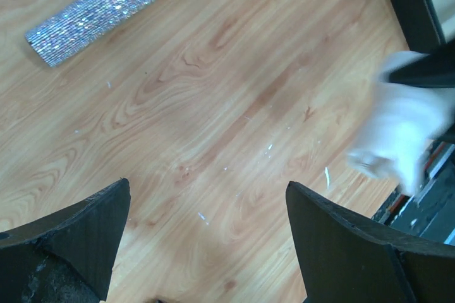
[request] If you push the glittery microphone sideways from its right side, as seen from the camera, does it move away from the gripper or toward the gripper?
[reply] away from the gripper
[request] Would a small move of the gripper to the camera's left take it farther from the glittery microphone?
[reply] no
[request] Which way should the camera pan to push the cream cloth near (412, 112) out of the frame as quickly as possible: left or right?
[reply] left
